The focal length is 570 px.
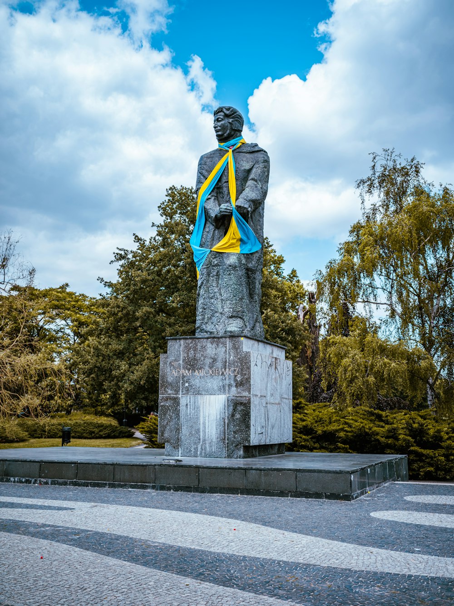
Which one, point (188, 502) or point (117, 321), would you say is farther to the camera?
point (117, 321)

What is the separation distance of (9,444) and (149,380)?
635cm

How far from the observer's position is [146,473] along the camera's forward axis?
749 cm

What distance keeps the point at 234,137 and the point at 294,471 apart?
643 cm

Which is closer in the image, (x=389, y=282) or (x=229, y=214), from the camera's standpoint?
(x=229, y=214)

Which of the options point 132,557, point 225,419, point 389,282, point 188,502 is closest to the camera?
point 132,557

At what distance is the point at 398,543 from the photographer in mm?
4410

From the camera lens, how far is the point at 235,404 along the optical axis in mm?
8656

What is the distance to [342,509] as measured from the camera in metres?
5.86

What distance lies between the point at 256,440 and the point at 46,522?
416cm

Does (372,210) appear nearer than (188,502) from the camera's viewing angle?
No

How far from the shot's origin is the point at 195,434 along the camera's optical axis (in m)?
8.83

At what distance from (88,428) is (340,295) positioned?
15.9 m

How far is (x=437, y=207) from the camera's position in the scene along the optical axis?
1669cm

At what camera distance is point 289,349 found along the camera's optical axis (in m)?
25.8

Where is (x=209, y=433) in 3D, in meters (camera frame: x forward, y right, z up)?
(8.74, -0.27, -1.99)

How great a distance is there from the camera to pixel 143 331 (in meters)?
27.2

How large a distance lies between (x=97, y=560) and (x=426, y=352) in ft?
42.0

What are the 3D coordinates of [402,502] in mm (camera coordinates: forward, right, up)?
(6586, 2024, -2296)

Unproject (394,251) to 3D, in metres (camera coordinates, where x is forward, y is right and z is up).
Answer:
(16.72, 4.90, 1.50)

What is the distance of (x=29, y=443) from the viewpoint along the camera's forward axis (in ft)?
82.0

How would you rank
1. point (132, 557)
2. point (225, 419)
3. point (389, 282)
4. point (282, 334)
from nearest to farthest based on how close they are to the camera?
point (132, 557), point (225, 419), point (389, 282), point (282, 334)

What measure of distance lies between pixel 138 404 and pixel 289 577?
23247 millimetres
